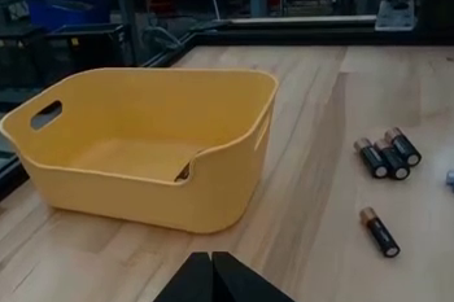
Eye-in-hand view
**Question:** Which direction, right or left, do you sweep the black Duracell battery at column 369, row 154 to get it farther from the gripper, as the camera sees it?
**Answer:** right

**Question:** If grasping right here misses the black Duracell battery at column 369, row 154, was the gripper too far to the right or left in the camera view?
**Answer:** left

